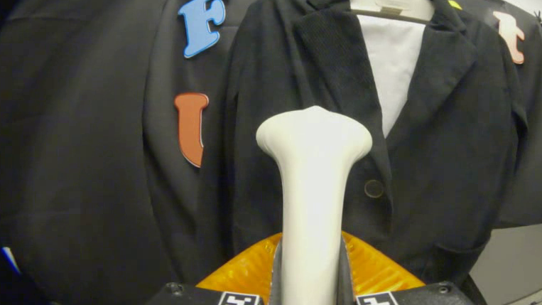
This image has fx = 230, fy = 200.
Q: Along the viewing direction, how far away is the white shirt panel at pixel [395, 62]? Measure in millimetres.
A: The depth is 217mm.
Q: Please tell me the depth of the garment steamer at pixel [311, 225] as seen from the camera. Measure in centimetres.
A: Roughly 11.3cm.
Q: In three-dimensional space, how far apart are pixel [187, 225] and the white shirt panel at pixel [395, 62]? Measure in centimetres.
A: It's about 97.3cm.
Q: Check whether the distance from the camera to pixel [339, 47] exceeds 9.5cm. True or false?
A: True.
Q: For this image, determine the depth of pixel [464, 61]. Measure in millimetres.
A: About 183mm from the camera.
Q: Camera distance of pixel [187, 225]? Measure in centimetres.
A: Somewhere near 90.6cm.
